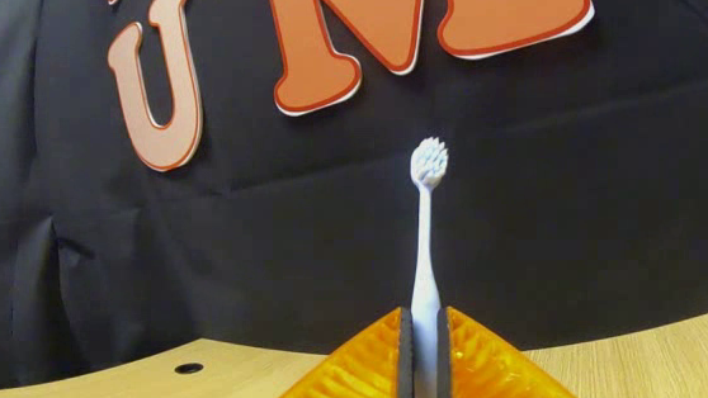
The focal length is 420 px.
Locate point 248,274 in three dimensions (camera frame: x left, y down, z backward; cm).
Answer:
(16.4, 13.4, -60.4)

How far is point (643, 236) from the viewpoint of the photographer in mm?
338

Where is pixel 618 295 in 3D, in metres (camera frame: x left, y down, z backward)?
(-0.286, 0.137, -0.376)

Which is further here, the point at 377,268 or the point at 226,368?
the point at 226,368

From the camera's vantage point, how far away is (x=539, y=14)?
11.78 inches

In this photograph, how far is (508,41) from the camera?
1.057ft

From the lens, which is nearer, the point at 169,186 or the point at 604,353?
the point at 604,353

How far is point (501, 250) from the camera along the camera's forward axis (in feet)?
1.357

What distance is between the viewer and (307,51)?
0.417m

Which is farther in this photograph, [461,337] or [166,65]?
[166,65]

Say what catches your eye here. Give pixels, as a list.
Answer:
- toothbrush (426, 230)

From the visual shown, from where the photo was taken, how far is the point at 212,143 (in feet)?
1.759

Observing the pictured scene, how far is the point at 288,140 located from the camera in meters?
0.476

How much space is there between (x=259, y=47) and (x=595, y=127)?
0.384 meters

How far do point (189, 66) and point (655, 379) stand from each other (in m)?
0.705

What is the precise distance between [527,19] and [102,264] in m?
0.868

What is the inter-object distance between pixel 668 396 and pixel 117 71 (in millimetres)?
913

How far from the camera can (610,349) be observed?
0.387 metres
